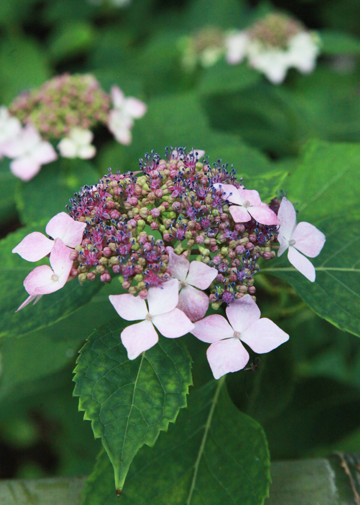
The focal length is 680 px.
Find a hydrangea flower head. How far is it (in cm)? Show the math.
Position in the image: (275, 47)
Opposite edges: (226, 44), (318, 48)
Span in the image = √((318 − 226)² + (48 − 44)²) = 92 px
Actual span ≈ 6.5 cm
Depth = focal length × actual span / span in the image = 680 × 6.5 / 92 = 48.0 cm
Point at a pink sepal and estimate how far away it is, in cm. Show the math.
Position in the image: (263, 336)
Opposite edges: (241, 337), (288, 335)
Span in the image = √((288 − 241)² + (337 − 335)²) = 47 px
Actual span ≈ 1.5 cm
Depth = focal length × actual span / span in the image = 680 × 1.5 / 47 = 21.7 cm
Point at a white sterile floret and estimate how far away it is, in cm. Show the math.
Position in the image: (124, 115)
Opposite edges: (120, 89), (121, 143)
Span in the image = √((121 − 120)² + (143 − 89)²) = 54 px
Actual span ≈ 3.2 cm
Depth = focal length × actual span / span in the image = 680 × 3.2 / 54 = 40.3 cm
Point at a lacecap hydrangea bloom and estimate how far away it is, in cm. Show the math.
Position in the image: (174, 251)
Opposite edges: (31, 234), (310, 279)
Span in the image = √((310 − 31)² + (279 − 234)²) = 283 px
Actual span ≈ 9.6 cm
Depth = focal length × actual span / span in the image = 680 × 9.6 / 283 = 23.1 cm
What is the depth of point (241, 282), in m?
0.226
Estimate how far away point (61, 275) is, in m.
0.227
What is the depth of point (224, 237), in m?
0.229
